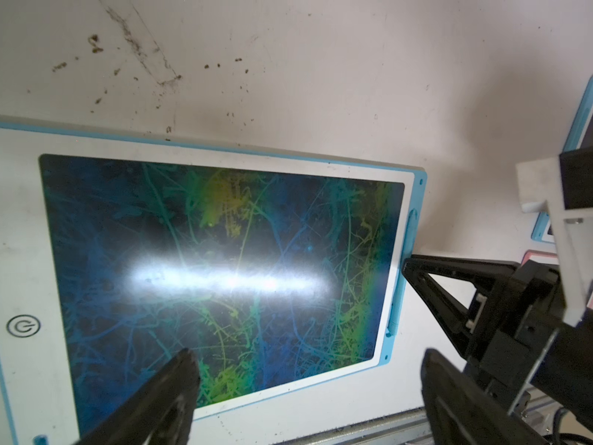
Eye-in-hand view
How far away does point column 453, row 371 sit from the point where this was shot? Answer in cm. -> I'd estimate 7.7 centimeters.
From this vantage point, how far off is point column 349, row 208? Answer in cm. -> Roughly 19.5 centimeters.
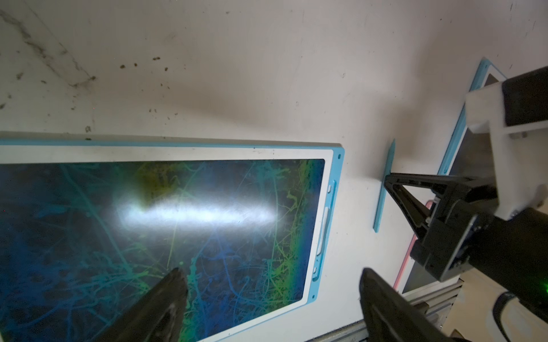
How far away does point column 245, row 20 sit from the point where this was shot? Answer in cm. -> I'd estimate 12.9 centimeters.
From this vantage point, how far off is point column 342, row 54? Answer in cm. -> Roughly 16.8 centimeters.
